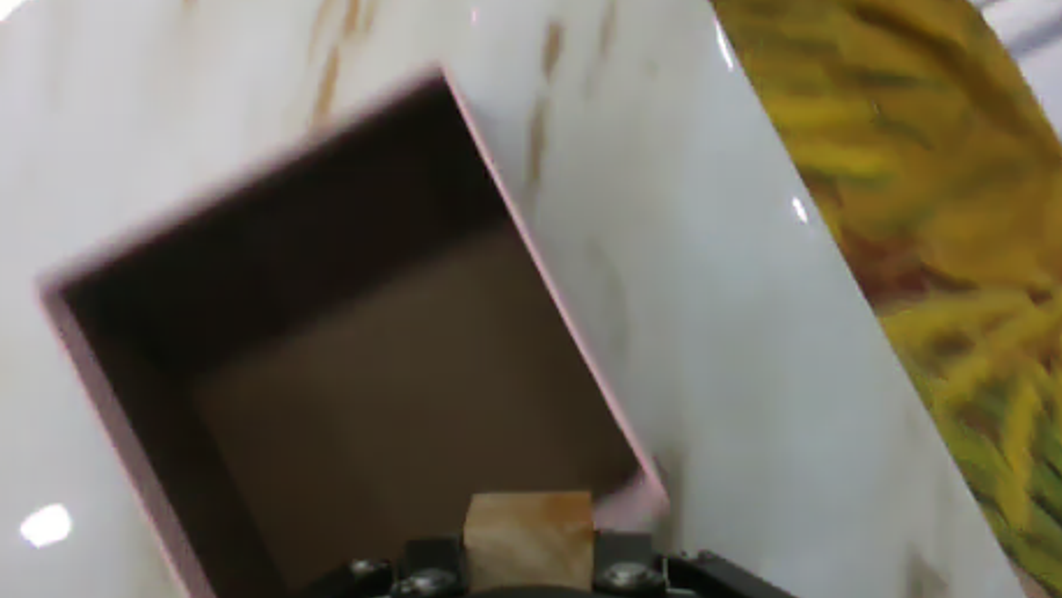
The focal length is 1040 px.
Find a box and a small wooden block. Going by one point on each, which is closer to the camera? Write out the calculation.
Box: at (325, 351), depth ~ 38.7 cm
Small wooden block: at (527, 529), depth ~ 14.7 cm
Depths: 14.7 < 38.7
Closer to the camera: small wooden block
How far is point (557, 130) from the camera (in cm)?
38.6
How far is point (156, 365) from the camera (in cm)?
37.7
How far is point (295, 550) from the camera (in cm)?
38.7
